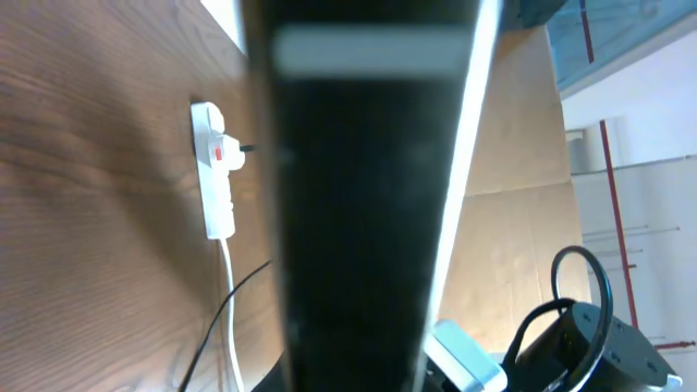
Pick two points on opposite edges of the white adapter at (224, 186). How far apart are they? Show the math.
True size: about 21.0 cm
Edge pixels: (213, 103), (231, 236)
Size in the image = sqrt((231 - 213)^2 + (236 - 103)^2) = 134 px
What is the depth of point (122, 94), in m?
0.377
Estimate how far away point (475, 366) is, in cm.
16.2
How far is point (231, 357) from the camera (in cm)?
55.4
